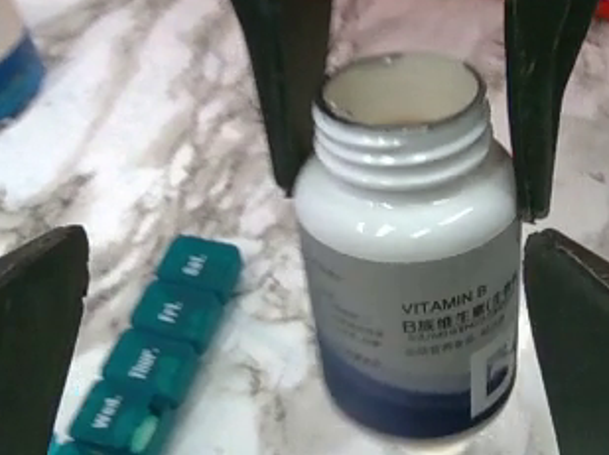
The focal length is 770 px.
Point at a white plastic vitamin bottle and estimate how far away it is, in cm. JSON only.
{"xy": [406, 217], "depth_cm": 14.7}
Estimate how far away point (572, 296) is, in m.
0.120
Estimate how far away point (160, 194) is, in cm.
46.0
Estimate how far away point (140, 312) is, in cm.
37.8
